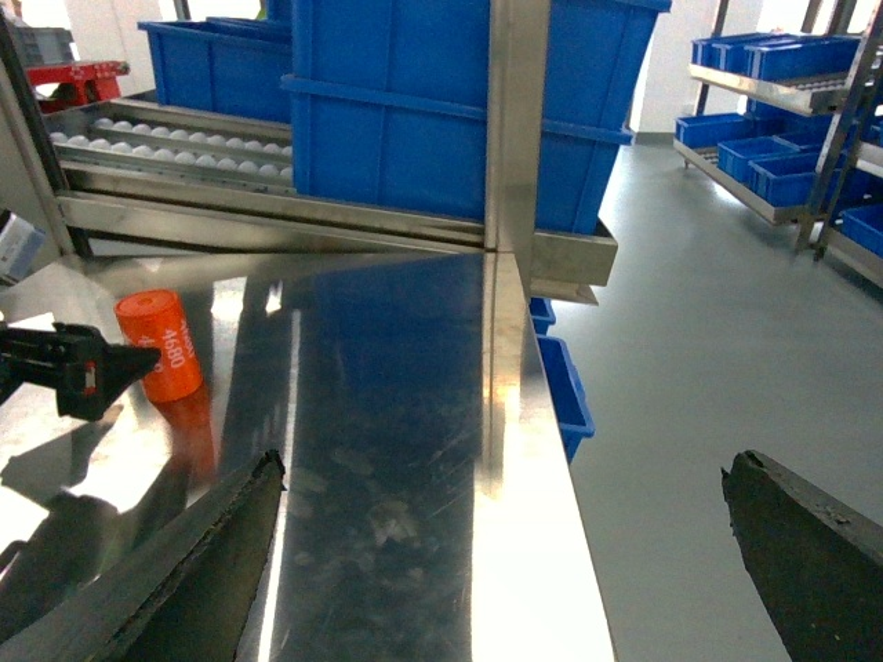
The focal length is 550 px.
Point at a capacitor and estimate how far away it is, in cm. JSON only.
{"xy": [173, 370], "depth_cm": 45.0}
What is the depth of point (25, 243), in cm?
39.5
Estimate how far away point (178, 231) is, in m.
0.761
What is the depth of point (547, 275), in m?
0.833
